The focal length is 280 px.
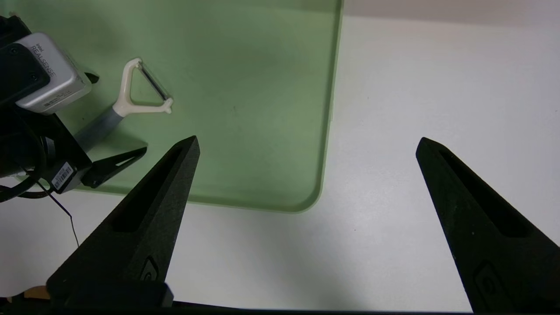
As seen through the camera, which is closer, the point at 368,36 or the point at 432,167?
the point at 432,167

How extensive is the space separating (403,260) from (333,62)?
252 mm

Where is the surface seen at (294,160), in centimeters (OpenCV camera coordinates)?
(1.4, 0.1, 33.4)

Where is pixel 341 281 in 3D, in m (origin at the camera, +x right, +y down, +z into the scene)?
(0.074, 0.154, 0.356)

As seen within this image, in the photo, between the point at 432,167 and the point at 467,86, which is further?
the point at 467,86

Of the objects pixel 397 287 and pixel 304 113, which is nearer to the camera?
pixel 304 113

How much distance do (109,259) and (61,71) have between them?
0.192m

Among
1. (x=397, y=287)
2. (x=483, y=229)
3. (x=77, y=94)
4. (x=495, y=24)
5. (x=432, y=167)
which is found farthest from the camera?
(x=397, y=287)

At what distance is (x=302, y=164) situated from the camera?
0.335 meters

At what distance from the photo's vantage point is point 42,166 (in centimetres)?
23.4

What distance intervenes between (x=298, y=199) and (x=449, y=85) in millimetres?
215

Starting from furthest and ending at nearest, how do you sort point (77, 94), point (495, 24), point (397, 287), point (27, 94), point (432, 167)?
point (397, 287) → point (495, 24) → point (77, 94) → point (27, 94) → point (432, 167)

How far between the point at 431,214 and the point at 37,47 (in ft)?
1.320

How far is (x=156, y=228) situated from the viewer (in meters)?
0.079

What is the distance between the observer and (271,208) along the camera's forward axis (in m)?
0.344

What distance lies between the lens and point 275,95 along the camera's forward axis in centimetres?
32.4

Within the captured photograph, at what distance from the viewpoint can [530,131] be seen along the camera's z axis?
32.0 cm

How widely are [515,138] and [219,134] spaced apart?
34.0cm

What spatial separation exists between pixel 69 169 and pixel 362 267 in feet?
1.084

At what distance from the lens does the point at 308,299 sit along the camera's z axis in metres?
0.362

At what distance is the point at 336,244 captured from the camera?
0.349 meters

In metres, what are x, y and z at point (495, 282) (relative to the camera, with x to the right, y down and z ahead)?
(0.052, 0.030, 0.068)

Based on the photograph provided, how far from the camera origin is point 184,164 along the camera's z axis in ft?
0.336
